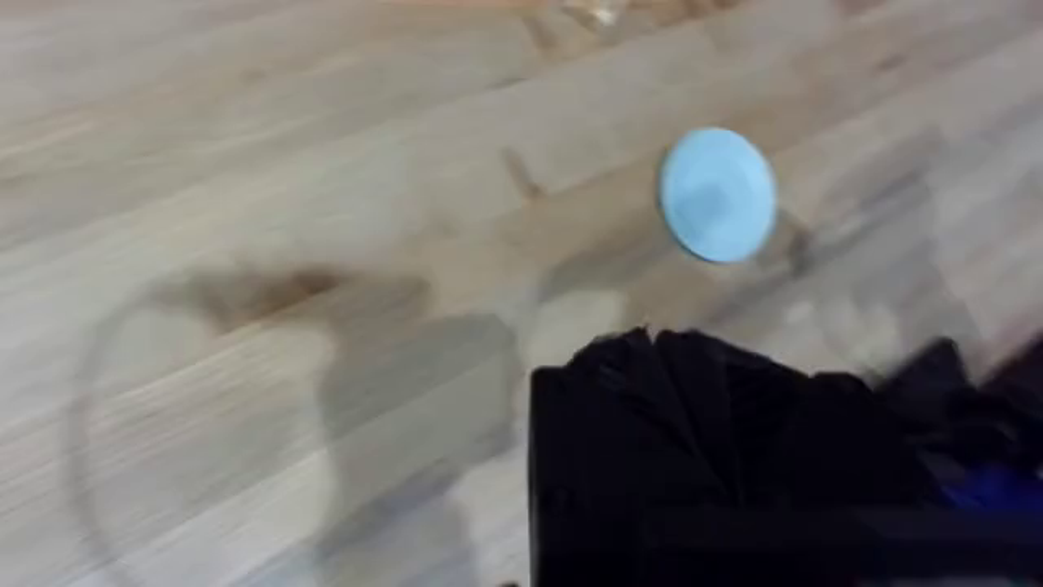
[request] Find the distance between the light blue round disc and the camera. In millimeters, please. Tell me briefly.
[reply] The light blue round disc appears at a camera distance of 501 millimetres.
